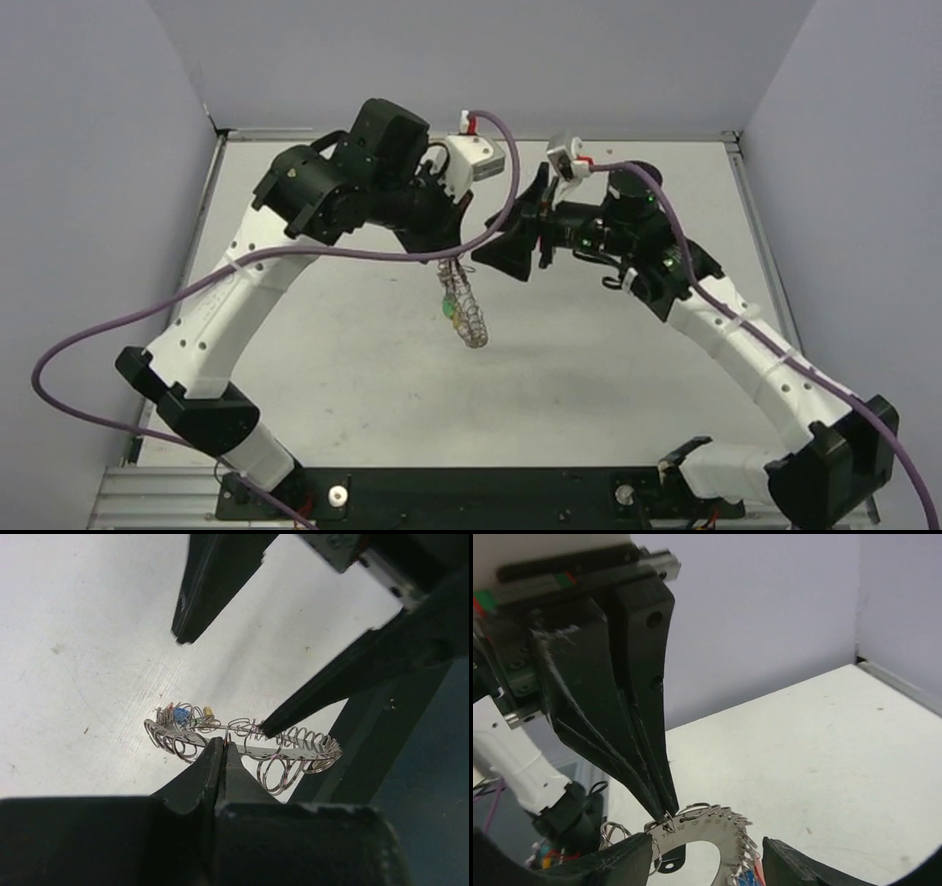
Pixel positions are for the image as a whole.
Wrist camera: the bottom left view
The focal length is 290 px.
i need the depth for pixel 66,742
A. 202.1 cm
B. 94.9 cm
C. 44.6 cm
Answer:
C.
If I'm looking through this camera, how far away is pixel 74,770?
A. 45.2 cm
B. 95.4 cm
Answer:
A.
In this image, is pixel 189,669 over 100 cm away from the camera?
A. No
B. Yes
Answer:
A.
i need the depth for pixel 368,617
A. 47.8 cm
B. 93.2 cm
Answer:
A.
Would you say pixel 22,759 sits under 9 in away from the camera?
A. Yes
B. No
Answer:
B.
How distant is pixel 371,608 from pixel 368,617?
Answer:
1.6 cm.
